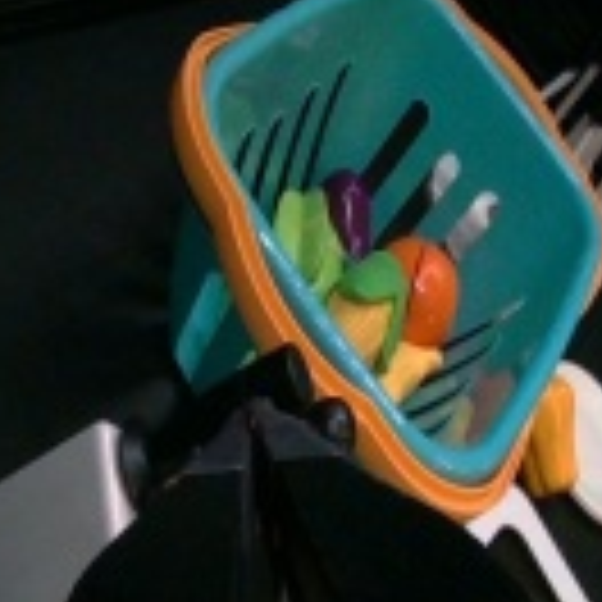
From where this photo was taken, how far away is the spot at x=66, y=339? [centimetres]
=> 45.5
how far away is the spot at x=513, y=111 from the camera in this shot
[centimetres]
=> 52.4
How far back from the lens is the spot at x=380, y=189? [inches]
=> 22.3
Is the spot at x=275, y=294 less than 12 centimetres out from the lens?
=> No
